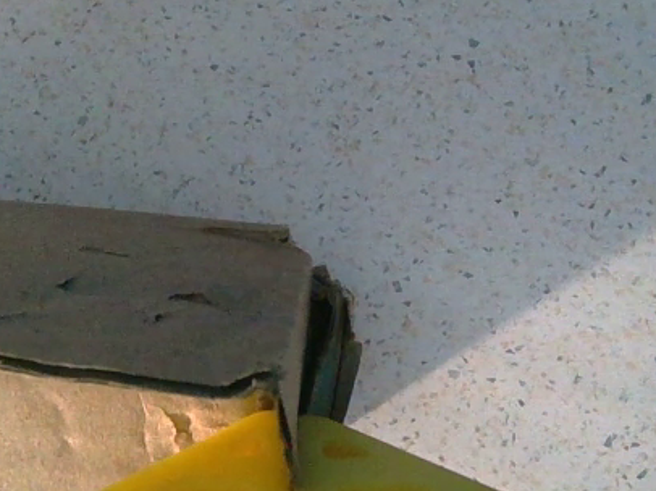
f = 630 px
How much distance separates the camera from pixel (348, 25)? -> 26.7 cm
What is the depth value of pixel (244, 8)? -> 27.0 cm
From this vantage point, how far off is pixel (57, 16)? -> 27.5 cm
